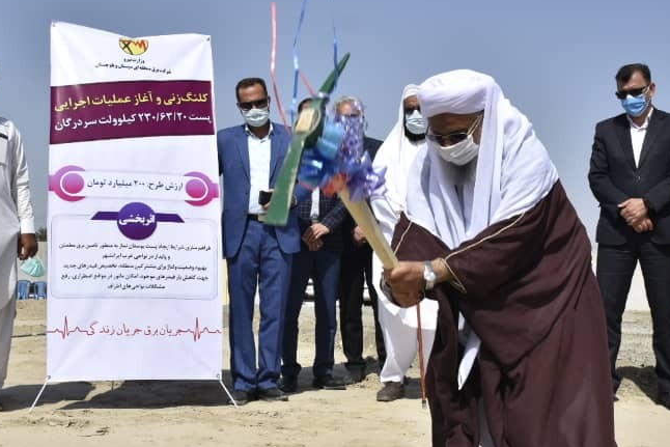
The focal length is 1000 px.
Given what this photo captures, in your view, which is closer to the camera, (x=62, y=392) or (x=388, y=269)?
(x=388, y=269)

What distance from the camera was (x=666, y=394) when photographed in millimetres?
7556

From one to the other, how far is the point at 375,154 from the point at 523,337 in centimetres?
413

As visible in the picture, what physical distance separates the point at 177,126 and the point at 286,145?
2.69 ft

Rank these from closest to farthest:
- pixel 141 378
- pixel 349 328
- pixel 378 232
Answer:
pixel 378 232
pixel 141 378
pixel 349 328

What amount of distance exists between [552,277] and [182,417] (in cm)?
316

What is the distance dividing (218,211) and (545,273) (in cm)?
342

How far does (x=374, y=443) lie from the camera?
19.5 feet

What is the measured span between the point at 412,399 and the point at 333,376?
965 millimetres

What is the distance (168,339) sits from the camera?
710 cm

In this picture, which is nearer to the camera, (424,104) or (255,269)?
(424,104)

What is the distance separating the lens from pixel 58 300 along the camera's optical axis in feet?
22.7

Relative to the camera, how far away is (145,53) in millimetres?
7203

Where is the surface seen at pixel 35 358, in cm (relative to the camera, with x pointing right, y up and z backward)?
(-308, -139, -1013)

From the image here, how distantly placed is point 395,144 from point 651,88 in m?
1.94

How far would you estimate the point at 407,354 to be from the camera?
295 inches

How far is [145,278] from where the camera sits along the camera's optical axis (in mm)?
7098

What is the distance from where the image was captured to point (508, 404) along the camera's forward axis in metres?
4.32

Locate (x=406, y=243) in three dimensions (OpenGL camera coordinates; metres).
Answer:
(0.32, -0.09, -4.58)

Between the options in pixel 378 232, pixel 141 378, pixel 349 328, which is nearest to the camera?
pixel 378 232

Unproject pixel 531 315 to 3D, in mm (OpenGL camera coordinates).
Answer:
(848, -400, -4337)

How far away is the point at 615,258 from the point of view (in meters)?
7.41

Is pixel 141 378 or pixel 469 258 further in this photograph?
pixel 141 378
